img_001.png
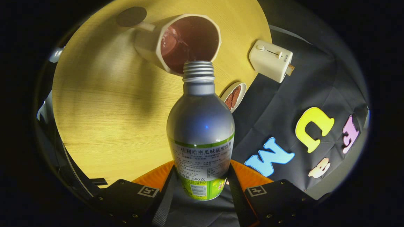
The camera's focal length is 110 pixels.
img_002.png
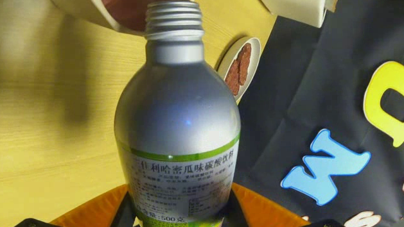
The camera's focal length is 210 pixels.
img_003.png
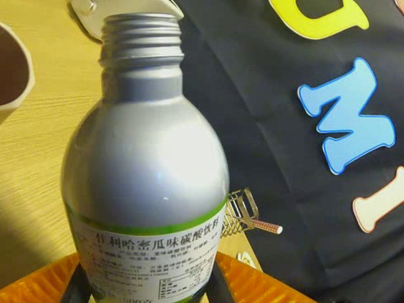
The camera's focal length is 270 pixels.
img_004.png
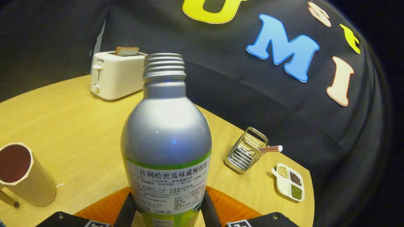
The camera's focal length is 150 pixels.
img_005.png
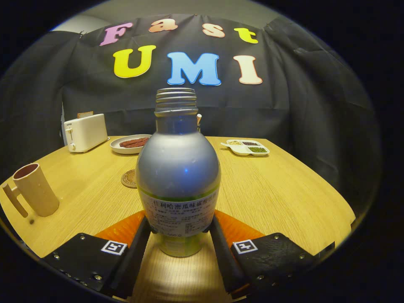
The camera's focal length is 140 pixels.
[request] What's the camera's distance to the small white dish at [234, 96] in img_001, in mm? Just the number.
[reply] 575
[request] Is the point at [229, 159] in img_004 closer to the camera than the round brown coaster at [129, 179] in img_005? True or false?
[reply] False.
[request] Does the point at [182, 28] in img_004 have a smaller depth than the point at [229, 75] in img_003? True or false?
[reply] True.
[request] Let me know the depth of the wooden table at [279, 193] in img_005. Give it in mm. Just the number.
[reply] 272
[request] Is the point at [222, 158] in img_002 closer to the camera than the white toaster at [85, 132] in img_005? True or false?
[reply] True.
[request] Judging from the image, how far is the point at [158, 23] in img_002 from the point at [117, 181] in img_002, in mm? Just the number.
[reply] 478
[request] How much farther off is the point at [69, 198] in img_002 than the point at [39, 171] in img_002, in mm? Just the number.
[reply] 88
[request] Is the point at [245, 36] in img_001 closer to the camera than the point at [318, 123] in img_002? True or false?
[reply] True.
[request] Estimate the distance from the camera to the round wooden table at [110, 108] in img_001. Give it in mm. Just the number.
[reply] 219
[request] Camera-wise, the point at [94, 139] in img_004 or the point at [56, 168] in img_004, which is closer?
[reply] point at [56, 168] in img_004
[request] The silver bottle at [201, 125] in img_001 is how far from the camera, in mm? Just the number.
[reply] 82
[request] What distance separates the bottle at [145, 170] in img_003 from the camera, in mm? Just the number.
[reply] 78
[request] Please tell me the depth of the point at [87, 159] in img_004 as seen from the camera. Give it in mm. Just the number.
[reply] 241
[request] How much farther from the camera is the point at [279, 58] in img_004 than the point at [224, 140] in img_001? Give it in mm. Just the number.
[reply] 499
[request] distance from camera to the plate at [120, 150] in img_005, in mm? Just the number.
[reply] 420
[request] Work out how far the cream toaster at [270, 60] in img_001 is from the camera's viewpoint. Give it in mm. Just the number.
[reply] 344
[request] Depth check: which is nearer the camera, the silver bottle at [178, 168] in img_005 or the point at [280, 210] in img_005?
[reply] silver bottle at [178, 168] in img_005
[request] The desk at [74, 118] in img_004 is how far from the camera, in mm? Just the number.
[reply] 323
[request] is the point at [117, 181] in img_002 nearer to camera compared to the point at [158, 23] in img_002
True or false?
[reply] False.
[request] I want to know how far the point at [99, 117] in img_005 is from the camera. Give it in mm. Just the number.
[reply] 529
